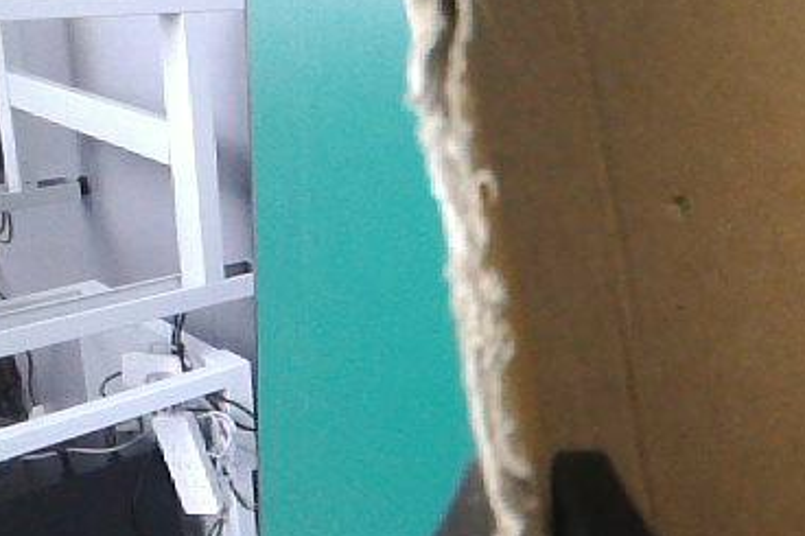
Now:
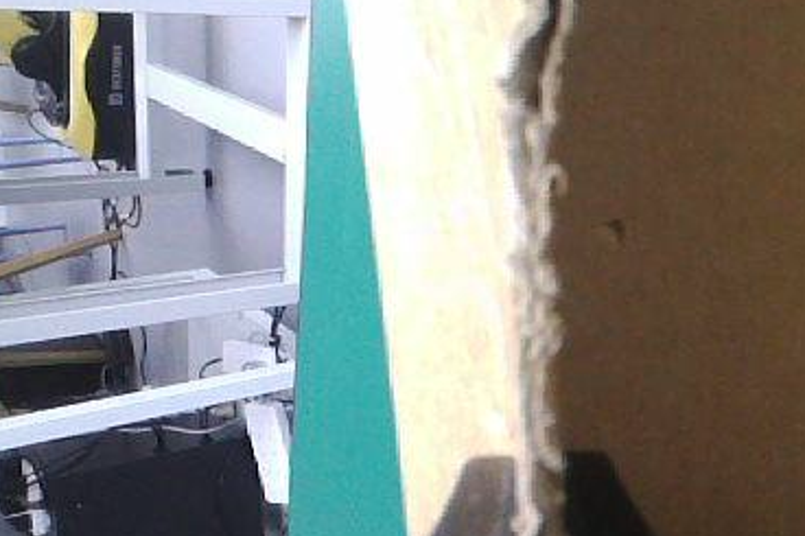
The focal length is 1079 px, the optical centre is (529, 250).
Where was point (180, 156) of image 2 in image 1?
[52, 165]
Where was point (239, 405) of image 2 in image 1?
[146, 419]
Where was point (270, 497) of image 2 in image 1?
[189, 509]
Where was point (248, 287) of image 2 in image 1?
[144, 297]
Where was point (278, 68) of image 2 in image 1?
[153, 67]
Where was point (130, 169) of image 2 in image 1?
out of view
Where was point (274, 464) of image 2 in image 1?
[190, 476]
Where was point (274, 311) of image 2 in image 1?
[173, 320]
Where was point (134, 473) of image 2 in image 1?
[43, 501]
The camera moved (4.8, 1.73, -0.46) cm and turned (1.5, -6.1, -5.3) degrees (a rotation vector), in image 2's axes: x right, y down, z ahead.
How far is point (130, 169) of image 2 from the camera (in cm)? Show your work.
Same point in image 1: out of view, so can't triangulate
Estimated depth ≈ 368.7 cm
